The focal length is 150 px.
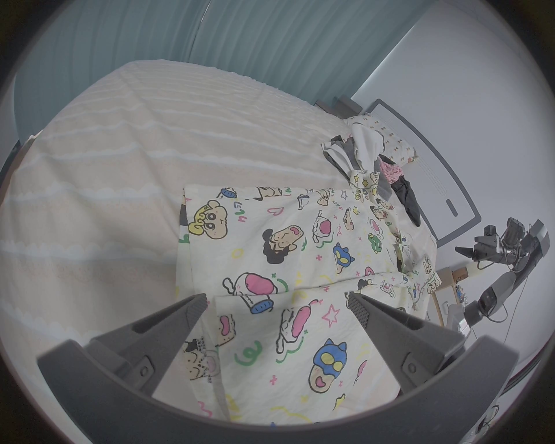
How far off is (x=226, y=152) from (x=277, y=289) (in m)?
0.221

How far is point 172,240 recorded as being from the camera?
0.126m

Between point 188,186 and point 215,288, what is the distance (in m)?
0.116

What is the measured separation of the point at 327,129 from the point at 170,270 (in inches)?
32.92

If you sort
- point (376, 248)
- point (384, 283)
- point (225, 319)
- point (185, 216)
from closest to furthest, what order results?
point (225, 319) < point (185, 216) < point (384, 283) < point (376, 248)

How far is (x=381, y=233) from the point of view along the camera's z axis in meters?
0.339

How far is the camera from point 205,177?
0.186 metres

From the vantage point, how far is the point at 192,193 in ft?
0.502

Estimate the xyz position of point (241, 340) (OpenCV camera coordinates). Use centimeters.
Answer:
(-2.7, 9.1, 9.5)

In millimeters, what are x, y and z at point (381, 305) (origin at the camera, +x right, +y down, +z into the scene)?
(52, 42, 60)

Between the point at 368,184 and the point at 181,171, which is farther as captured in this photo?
the point at 368,184

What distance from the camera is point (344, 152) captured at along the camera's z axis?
40.9 centimetres

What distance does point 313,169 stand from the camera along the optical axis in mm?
338

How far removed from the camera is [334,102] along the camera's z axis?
1418 mm

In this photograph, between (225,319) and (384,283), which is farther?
(384,283)

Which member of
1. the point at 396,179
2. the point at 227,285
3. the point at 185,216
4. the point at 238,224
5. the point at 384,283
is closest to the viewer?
the point at 227,285

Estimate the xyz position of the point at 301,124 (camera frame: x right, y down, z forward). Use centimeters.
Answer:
(9.3, -37.5, 51.2)

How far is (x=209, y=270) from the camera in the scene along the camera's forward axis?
123 mm

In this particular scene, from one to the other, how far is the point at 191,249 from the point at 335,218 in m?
0.225

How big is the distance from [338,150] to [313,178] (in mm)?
197

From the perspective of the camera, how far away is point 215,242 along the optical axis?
0.141m

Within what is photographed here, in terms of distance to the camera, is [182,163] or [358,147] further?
[358,147]
